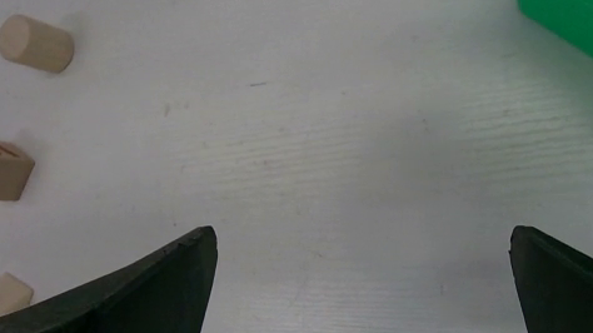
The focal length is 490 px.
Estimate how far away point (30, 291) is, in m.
0.307
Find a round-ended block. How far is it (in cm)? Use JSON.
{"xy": [30, 41], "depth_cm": 28.9}
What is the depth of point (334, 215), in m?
0.244
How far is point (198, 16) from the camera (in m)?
0.282
